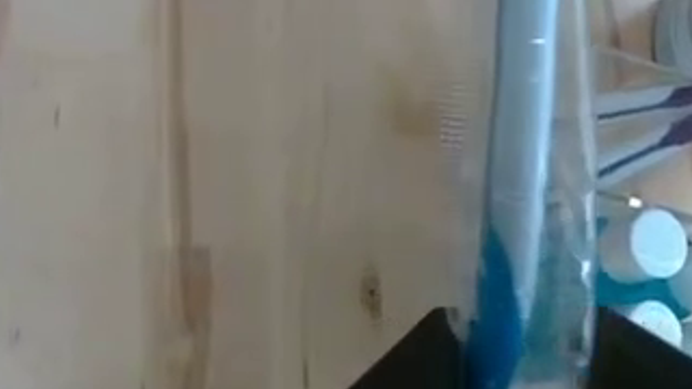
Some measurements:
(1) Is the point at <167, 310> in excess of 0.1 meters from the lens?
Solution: Yes
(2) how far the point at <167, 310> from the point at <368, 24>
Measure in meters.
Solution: About 0.145 meters
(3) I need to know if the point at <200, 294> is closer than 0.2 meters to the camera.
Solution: No
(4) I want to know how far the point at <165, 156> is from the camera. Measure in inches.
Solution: About 10.8 inches
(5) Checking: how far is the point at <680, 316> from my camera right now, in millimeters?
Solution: About 215 millimeters
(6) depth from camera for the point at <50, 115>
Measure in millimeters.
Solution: About 268 millimeters
